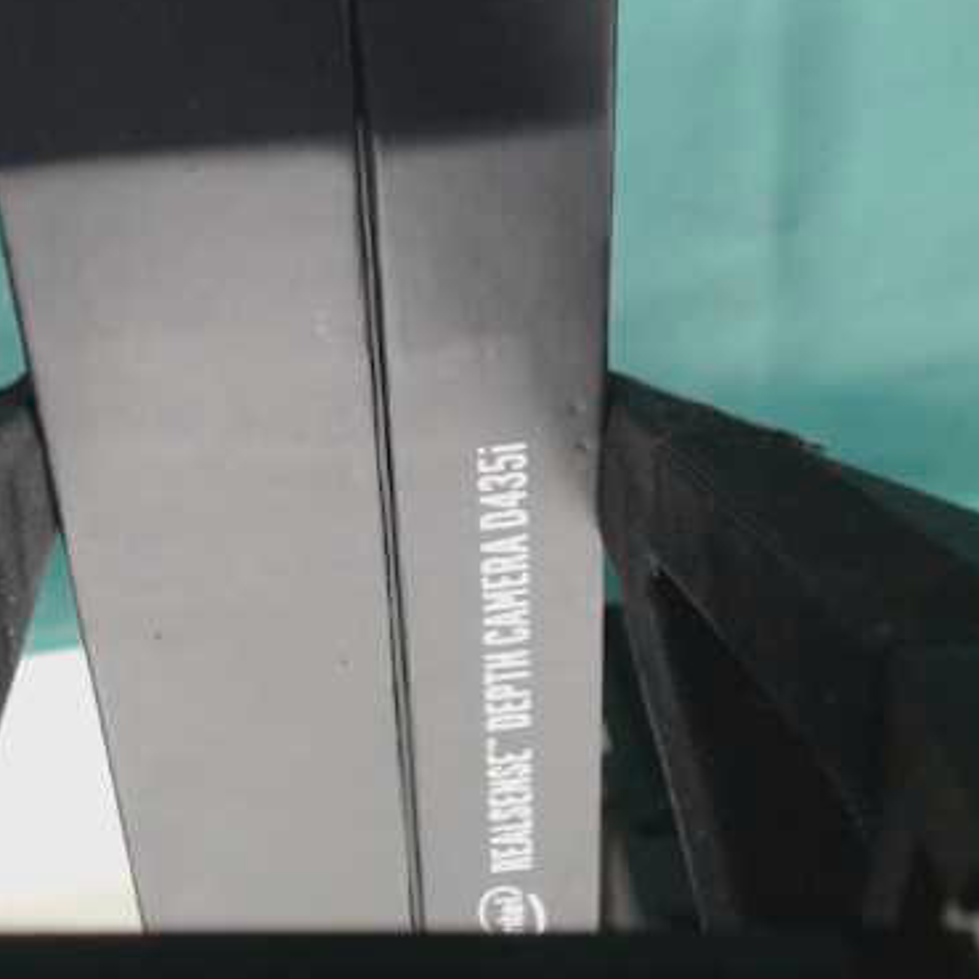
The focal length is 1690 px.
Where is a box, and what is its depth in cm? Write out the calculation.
Location: (279, 391)
Edges: (22, 328), (606, 328)
Apparent span = 606 - 22 = 584 px
Real span ≈ 5.1 cm
Depth = focal length * real span / apparent span = 1690 * 5.1 / 584 = 14.8 cm
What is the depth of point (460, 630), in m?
0.167
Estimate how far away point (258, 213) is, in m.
0.142
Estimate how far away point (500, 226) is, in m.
0.143
